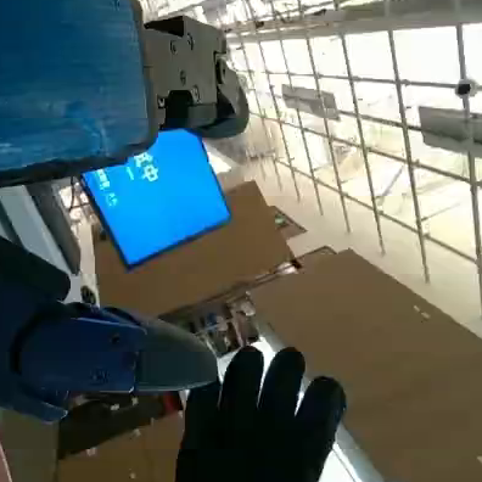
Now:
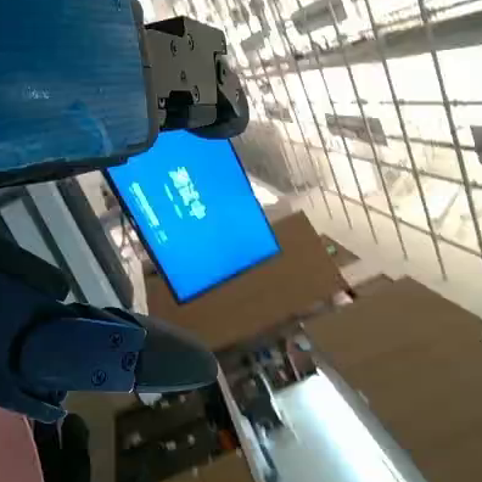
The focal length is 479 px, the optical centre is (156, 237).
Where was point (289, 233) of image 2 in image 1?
[240, 202]
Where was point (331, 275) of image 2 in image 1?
[279, 246]
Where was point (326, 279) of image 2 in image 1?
[274, 249]
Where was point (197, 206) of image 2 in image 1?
[150, 169]
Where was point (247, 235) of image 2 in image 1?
[200, 202]
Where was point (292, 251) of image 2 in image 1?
[242, 220]
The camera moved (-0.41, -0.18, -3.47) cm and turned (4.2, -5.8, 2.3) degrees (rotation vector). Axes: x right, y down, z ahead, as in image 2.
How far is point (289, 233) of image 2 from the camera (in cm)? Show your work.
Match in image 1: (240, 202)
Lens distortion: small
Without the rotation = (240, 202) rotated by (-4.2, 5.8, -2.3) degrees = (290, 232)
Shift in x = 290 - 289 = 1 px, too small to triangulate
Depth ≈ 439.5 cm
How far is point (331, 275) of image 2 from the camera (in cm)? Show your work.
Match in image 1: (279, 246)
Lens distortion: small
Without the rotation = (279, 246) rotated by (-4.2, 5.8, -2.3) degrees = (334, 276)
Shift in x = 334 - 331 = 3 px, too small to triangulate
Depth ≈ 407.5 cm
